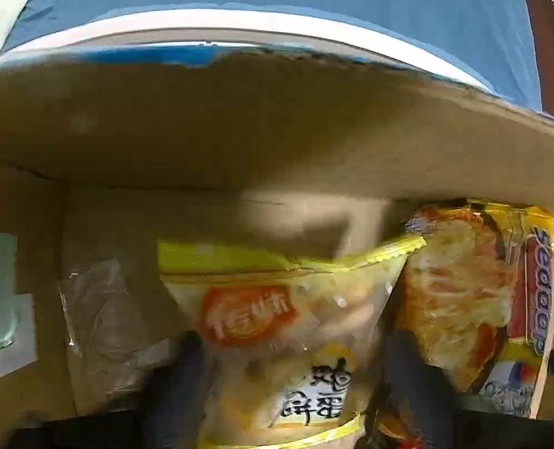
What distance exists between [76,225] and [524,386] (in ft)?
0.773

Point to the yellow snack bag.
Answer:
(288, 335)

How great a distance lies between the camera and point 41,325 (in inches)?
4.48

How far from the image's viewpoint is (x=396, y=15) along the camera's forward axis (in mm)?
495

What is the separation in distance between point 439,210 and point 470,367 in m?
0.076

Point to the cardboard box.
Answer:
(294, 146)

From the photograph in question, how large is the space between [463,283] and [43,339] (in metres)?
0.186

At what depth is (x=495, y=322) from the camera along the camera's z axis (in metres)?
0.135

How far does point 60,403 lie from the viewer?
0.120m

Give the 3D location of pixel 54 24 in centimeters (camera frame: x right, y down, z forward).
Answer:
(-40.4, -36.2, 44.3)

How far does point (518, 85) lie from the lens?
0.516m

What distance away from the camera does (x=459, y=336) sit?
0.444 feet

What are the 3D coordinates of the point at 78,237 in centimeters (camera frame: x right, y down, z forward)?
(-9.0, 0.5, 13.8)

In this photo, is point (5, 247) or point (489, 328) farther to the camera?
point (489, 328)

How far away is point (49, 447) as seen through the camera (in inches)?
2.00

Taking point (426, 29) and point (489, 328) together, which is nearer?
point (489, 328)

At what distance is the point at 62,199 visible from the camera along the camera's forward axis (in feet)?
0.439

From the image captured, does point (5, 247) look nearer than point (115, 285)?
Yes
